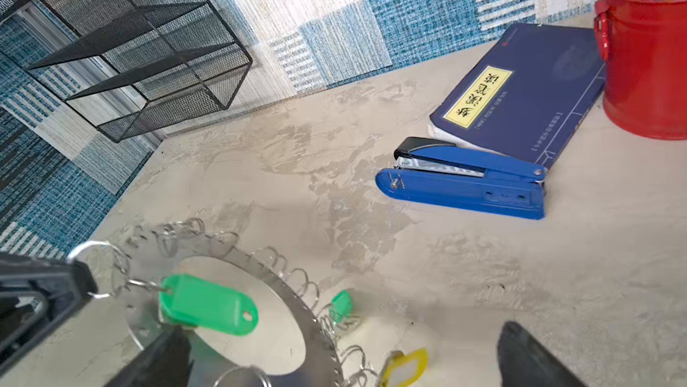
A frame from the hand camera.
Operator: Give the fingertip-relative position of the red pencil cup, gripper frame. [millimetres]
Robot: 231 right, 47 up, 165 forward
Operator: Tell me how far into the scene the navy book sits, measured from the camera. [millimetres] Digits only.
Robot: 348
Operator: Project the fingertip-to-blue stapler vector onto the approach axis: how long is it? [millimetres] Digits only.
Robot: 213
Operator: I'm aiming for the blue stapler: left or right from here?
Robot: right
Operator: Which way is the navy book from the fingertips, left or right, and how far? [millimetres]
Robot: 187 right
